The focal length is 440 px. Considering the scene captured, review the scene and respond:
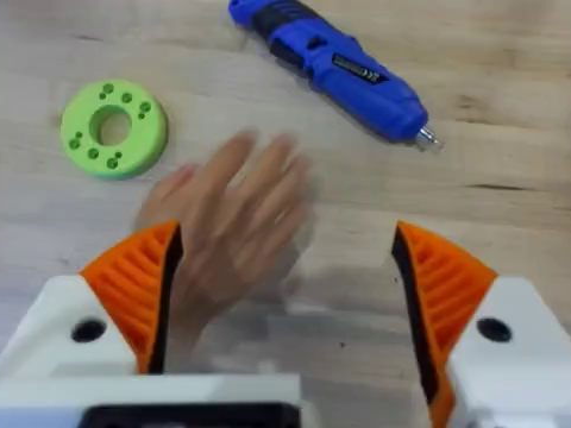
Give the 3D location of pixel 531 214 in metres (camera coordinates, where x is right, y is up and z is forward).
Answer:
(0.218, 0.000, 0.389)

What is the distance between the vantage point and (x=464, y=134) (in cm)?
39.0

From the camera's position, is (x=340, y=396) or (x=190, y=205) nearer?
(x=190, y=205)

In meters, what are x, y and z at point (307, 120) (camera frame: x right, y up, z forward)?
(0.020, 0.084, 0.389)

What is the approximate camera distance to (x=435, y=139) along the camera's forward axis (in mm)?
386

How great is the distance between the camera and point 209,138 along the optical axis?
38.9cm

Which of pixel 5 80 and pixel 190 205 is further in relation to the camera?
pixel 5 80

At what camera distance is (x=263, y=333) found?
38.8 centimetres

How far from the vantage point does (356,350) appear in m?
0.39

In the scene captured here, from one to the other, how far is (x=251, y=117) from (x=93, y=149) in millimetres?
138

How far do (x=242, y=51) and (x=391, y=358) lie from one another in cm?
30.5

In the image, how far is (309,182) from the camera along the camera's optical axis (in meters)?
0.39

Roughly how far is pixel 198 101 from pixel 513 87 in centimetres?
28.3

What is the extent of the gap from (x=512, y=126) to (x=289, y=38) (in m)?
0.21

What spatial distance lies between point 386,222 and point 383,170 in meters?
0.05

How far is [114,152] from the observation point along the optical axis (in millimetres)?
368

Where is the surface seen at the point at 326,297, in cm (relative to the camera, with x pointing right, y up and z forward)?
(3.6, -7.5, 38.9)

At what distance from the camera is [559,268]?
38.9 cm

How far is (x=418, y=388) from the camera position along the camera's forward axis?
38.8 cm

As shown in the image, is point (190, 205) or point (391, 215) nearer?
point (190, 205)

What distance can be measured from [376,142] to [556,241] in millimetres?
182
